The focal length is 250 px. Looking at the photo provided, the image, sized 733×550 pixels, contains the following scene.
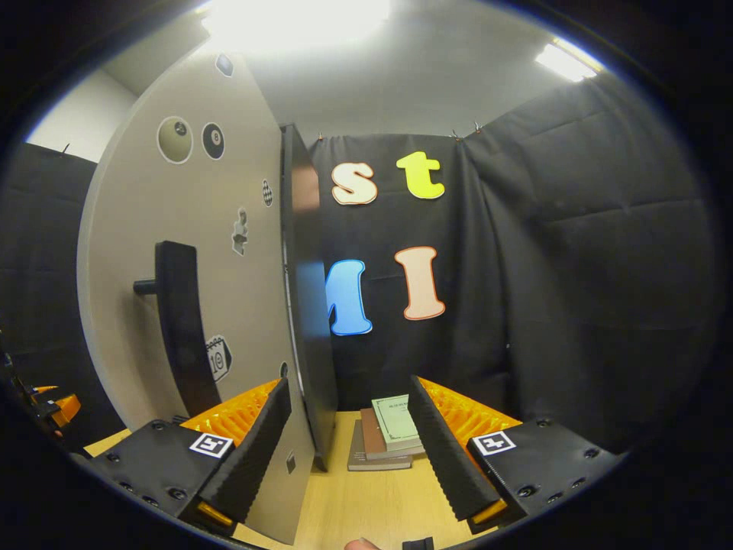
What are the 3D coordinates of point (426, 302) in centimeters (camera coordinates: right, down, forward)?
(21.9, 11.1, 86.4)

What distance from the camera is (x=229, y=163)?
204 mm

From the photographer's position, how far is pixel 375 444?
46.5cm

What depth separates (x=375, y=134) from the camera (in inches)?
36.99

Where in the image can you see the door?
[195,260]

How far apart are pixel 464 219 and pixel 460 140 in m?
0.483

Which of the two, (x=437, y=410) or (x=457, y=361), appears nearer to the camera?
(x=437, y=410)

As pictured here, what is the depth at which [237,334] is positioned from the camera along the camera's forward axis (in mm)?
205

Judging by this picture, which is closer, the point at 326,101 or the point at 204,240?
the point at 204,240

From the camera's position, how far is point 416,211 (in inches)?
35.69

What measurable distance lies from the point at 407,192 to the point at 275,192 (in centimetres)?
67.8

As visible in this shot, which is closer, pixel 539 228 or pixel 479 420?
pixel 479 420

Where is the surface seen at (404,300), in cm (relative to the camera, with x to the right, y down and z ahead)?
(13.6, 10.3, 85.9)

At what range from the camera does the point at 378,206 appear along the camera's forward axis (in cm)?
89.3

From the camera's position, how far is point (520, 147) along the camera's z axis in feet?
2.106

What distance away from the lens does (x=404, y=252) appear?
88.0 centimetres

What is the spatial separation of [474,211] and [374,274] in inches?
19.71

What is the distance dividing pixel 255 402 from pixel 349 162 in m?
1.000
